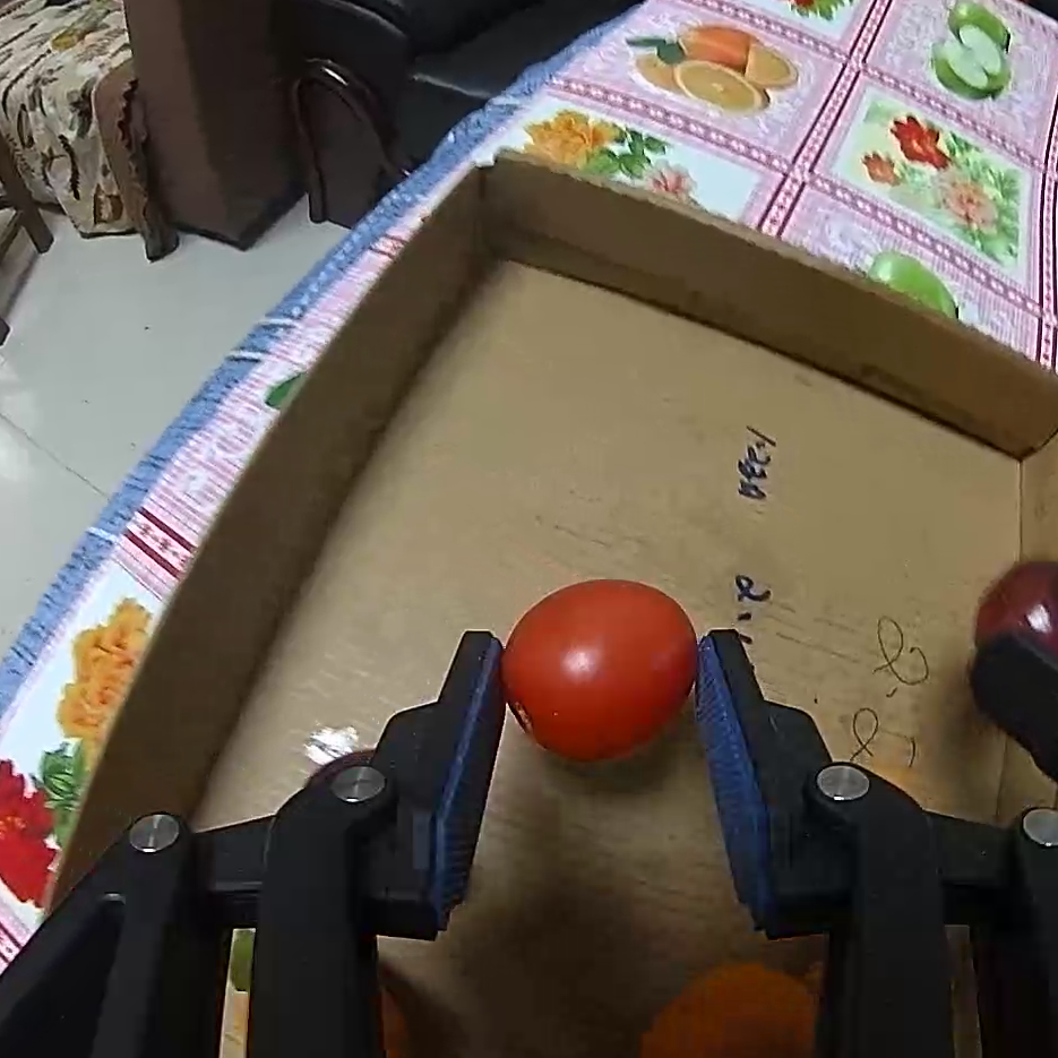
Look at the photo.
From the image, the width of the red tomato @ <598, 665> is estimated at 0.031 meters.
